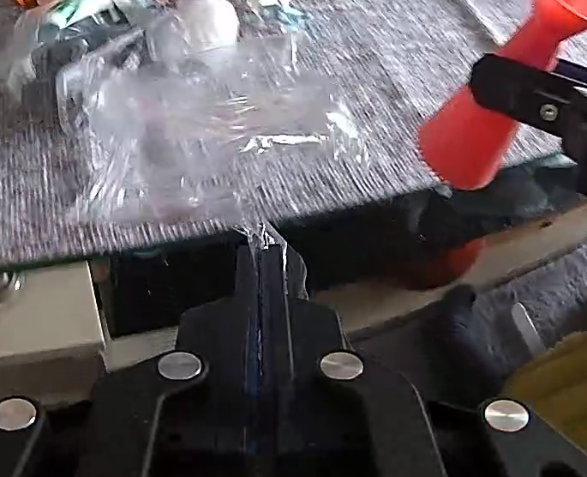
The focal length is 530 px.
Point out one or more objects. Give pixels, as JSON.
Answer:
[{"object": "clear bag", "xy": [210, 126]}]

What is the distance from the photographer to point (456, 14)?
0.380 m

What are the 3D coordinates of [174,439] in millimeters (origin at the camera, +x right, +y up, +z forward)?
(-17, -31, 75)

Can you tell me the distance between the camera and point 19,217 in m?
0.213

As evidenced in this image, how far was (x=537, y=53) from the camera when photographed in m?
0.150

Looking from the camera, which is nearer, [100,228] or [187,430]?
[187,430]

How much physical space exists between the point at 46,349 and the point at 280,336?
30.5 centimetres

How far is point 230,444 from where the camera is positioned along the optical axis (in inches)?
2.91

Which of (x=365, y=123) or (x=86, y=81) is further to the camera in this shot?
(x=365, y=123)

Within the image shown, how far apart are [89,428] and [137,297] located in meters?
0.333

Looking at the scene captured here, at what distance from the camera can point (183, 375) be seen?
8.2 cm

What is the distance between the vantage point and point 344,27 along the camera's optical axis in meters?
0.334

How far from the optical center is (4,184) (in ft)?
0.716

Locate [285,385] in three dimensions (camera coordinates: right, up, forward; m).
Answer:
(-0.001, -0.025, 0.086)

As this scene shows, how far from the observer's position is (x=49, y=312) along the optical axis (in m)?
0.355

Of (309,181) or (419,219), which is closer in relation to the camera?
(309,181)

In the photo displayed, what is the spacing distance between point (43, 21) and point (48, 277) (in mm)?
199

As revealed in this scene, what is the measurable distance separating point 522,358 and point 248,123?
0.578 meters
